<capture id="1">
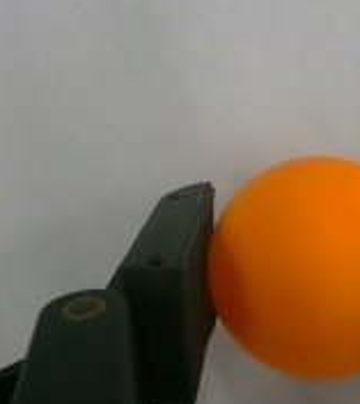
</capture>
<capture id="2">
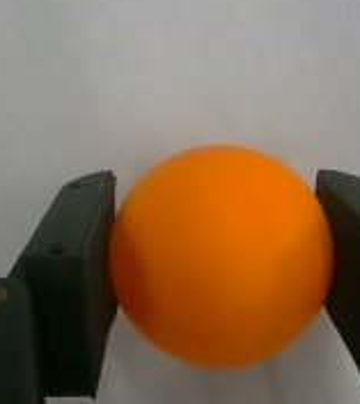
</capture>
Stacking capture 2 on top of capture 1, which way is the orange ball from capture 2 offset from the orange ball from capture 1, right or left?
Left
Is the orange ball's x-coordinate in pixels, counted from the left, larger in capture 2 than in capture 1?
No
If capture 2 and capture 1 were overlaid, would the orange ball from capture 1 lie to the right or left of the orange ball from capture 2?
Right
